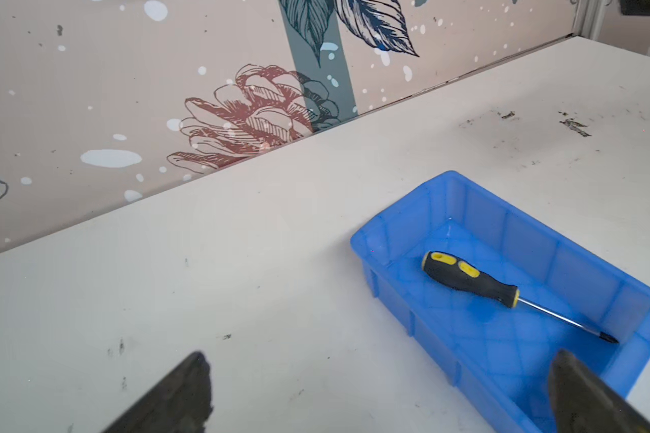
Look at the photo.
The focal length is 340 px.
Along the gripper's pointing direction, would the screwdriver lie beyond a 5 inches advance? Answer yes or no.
Yes.
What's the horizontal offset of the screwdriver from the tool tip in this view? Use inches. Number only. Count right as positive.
+2.6
